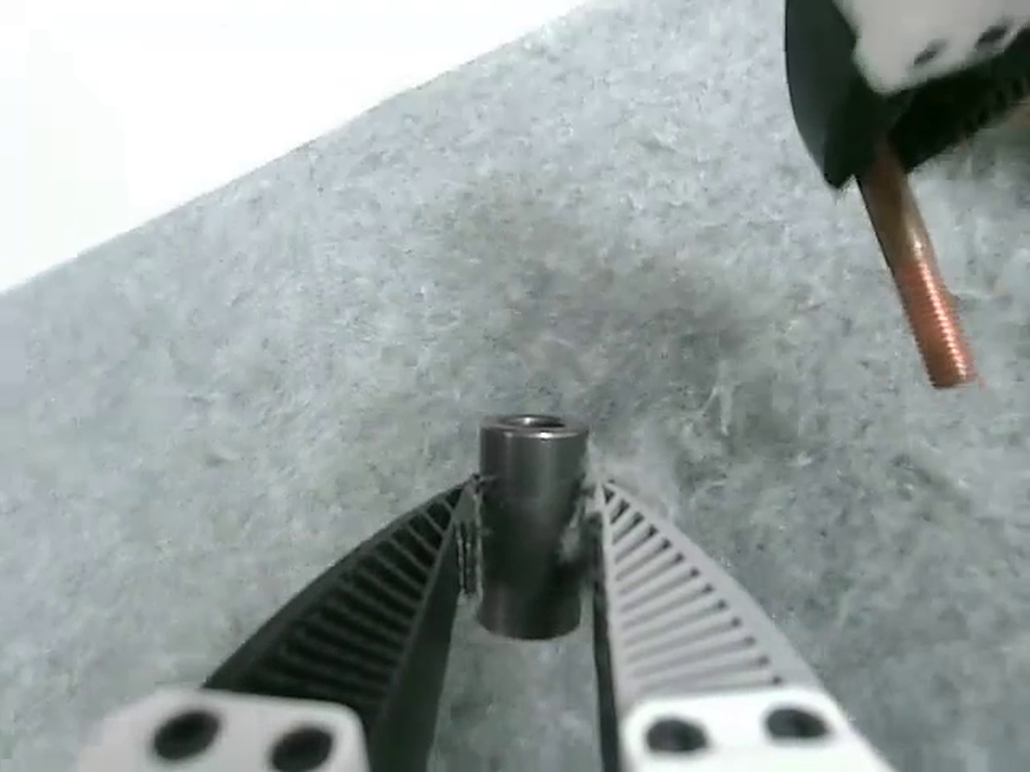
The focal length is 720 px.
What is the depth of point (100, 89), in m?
0.381
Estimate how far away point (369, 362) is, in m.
0.283
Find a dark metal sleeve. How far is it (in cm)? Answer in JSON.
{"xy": [531, 454], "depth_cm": 12.5}
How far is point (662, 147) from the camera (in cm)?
30.5
